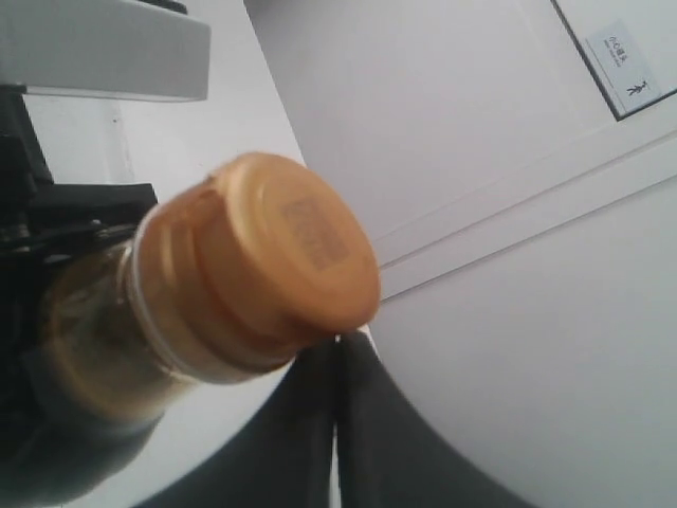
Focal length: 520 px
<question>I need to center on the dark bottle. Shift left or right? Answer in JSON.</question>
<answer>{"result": "left"}</answer>
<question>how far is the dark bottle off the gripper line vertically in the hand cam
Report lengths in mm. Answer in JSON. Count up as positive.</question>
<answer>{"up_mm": 33}</answer>
